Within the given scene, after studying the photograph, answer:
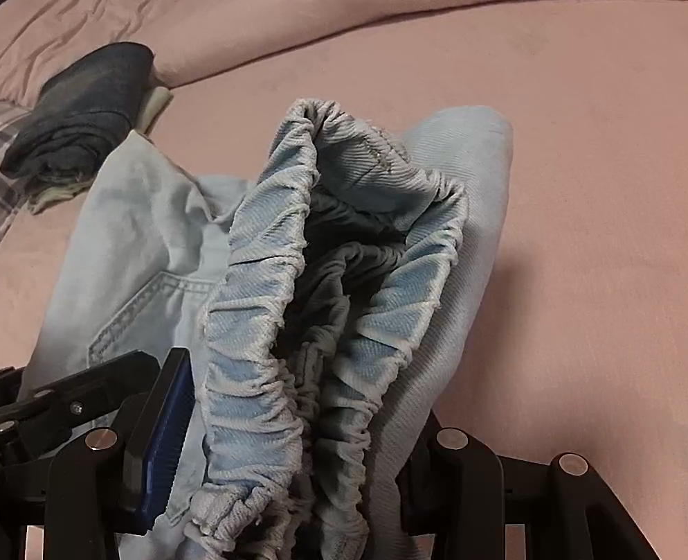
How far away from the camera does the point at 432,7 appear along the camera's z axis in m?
0.36

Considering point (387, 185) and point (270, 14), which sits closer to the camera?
point (387, 185)

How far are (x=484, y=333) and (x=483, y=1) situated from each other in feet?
1.11

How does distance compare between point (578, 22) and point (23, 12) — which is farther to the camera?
point (23, 12)

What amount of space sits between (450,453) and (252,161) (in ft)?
1.02

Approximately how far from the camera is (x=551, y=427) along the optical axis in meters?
0.15

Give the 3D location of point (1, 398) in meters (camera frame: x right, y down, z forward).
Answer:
(-0.152, 0.059, 0.142)

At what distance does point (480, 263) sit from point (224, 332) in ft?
0.20

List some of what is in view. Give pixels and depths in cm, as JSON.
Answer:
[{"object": "bunched elastic waistband", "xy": [322, 327], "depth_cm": 9.5}]

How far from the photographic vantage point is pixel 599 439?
141 mm

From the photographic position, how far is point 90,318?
0.17 meters

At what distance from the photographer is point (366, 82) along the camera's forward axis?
1.128 ft

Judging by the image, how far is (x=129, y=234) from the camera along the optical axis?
18.5cm

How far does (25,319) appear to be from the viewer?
0.36 metres

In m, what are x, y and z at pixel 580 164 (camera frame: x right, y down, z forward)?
(0.144, -0.064, 0.220)

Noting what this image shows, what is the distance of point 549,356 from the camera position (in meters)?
0.17

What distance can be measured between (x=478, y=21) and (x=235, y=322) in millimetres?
384

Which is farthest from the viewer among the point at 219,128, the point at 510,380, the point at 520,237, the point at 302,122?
the point at 219,128
